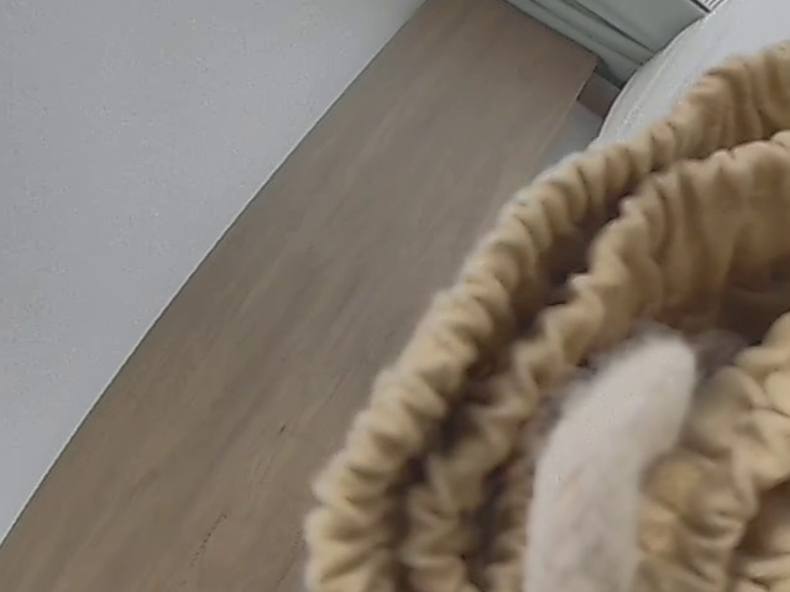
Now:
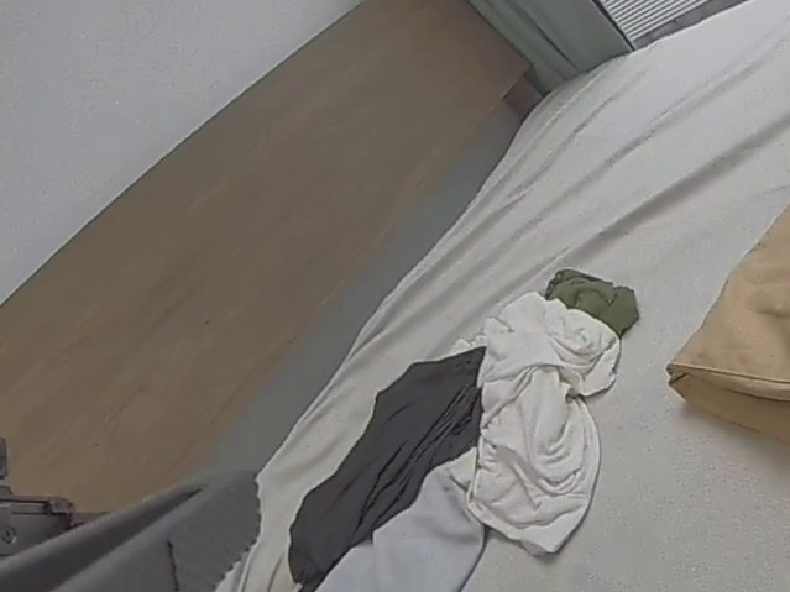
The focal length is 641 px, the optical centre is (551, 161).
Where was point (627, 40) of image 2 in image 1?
[700, 4]
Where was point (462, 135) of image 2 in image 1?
[539, 158]
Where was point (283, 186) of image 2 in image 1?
[344, 261]
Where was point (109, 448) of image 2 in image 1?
[200, 582]
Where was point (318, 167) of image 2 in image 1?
[379, 232]
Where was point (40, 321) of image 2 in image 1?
[106, 460]
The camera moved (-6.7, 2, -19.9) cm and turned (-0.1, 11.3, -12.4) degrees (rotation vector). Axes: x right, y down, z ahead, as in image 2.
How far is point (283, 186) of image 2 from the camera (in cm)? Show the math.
Same point in image 1: (344, 261)
Lens distortion: too large to triangulate
Depth ≈ 114.3 cm
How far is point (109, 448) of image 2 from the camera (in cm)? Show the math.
Same point in image 1: (200, 582)
Lens distortion: too large to triangulate
Depth ≈ 81.4 cm
